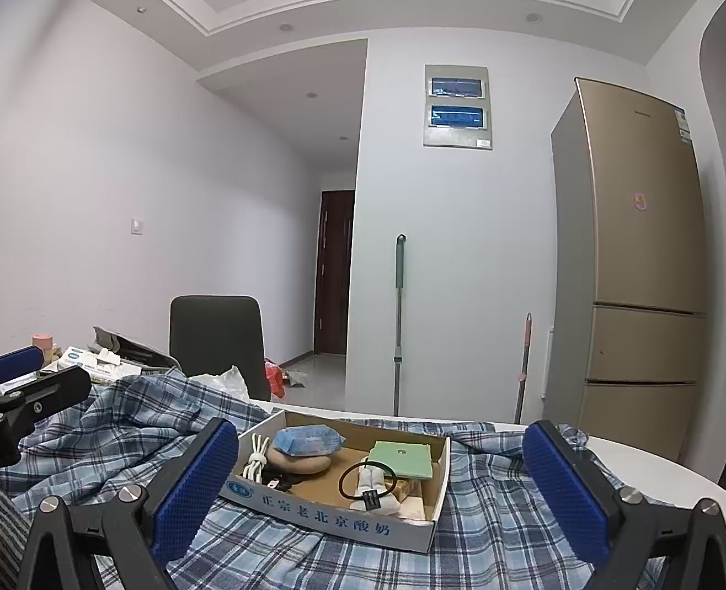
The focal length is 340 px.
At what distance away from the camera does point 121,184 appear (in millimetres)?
1488

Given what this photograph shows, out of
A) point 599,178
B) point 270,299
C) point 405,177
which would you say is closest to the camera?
point 599,178

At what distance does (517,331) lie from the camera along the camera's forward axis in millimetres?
1386

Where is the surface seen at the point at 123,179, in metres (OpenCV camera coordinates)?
(-1.360, -0.685, 1.499)

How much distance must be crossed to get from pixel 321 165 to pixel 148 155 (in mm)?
2791

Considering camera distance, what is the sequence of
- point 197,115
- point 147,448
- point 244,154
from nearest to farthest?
point 147,448 < point 197,115 < point 244,154

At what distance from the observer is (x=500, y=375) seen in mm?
1400

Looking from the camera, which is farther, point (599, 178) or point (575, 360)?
point (575, 360)

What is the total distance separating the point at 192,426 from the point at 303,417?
0.162m

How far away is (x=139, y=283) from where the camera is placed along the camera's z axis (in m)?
1.712

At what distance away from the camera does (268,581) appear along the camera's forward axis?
0.182m

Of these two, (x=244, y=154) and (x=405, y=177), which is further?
(x=244, y=154)

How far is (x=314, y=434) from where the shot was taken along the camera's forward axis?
37.2cm

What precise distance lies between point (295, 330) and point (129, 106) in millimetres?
3027

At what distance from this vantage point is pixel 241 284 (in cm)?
282.8

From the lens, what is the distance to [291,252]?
12.212ft

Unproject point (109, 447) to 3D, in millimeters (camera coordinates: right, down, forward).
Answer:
(-312, 175, 295)

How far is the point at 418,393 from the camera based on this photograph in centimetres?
148.8

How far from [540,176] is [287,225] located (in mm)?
2801

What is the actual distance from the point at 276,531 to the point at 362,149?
1.615 metres

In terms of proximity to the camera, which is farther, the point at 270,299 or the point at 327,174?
the point at 327,174

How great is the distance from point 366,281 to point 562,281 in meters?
0.872

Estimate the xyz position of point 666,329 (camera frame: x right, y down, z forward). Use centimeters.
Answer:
(100.9, 8.9, 78.6)
